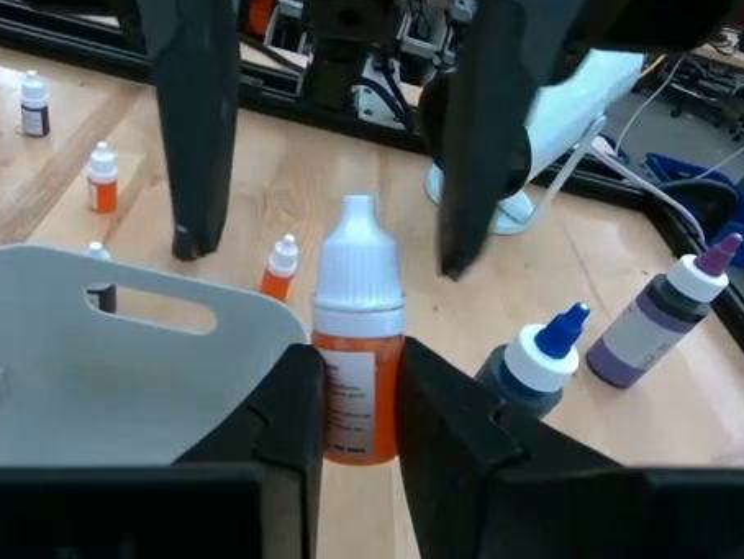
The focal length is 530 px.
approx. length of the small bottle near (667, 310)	0.116 m
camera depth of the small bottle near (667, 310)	0.311 m
